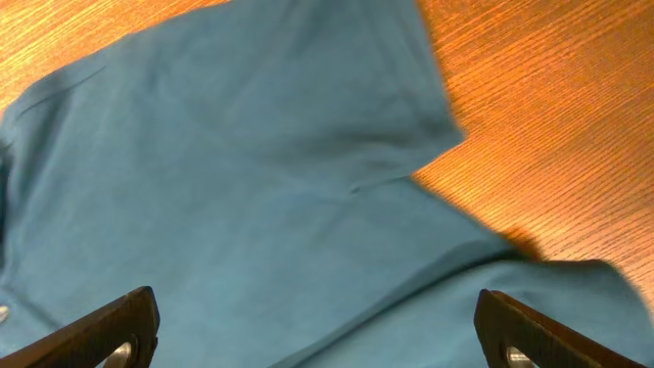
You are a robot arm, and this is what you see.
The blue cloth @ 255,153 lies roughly 17.0 centimetres from the fingertips.
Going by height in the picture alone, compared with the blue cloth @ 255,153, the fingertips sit lower.
